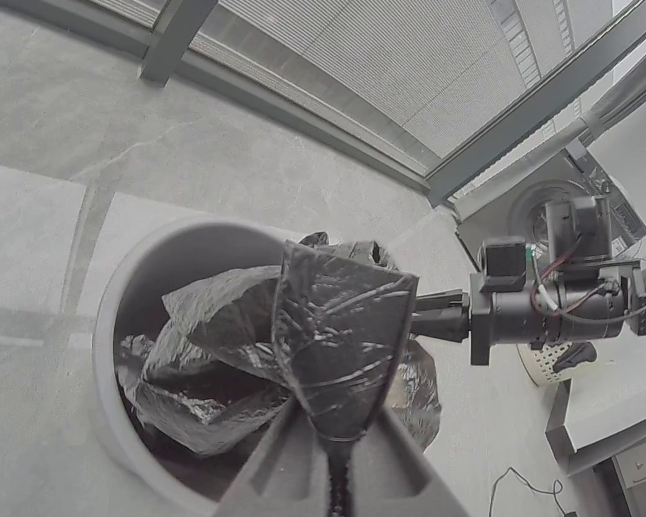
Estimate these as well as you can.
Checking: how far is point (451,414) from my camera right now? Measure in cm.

Around 77.4 centimeters.

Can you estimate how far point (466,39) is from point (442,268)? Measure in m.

Around 0.888 meters.

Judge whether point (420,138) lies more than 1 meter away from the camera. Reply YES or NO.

YES.

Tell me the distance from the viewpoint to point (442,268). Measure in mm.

Around 1288 millimeters.

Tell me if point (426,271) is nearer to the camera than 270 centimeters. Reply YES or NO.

YES.

